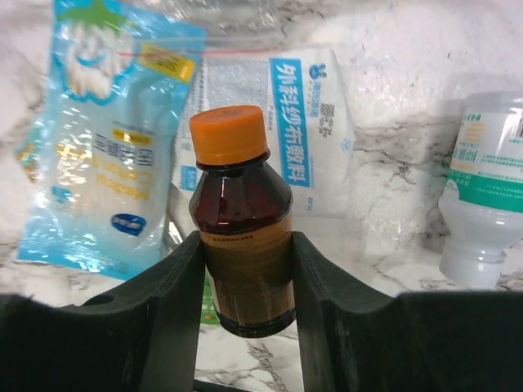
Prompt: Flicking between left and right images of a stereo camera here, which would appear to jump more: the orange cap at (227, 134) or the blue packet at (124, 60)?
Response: The orange cap

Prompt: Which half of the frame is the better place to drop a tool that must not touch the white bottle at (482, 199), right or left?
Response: Left

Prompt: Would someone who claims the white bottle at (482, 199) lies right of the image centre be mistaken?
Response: No

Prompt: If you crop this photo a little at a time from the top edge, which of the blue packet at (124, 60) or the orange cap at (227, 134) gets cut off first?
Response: The blue packet

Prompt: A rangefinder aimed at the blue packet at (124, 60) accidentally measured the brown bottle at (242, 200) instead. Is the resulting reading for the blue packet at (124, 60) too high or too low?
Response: Too low

